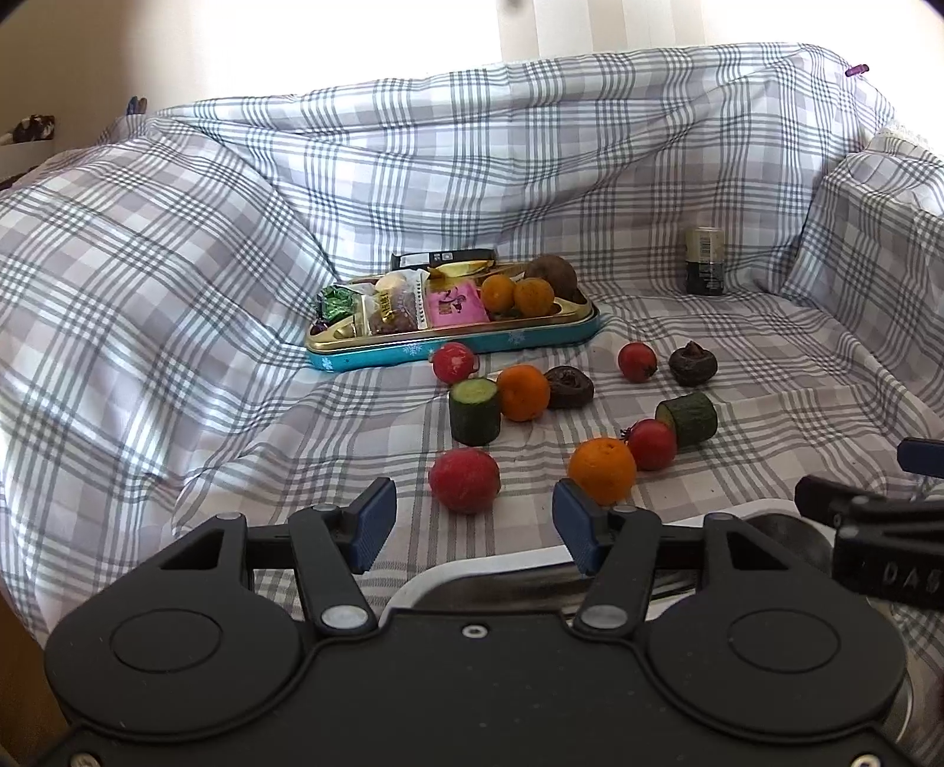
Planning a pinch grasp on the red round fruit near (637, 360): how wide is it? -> About 3.4 cm.
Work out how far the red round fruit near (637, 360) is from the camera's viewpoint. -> About 35.0 cm.
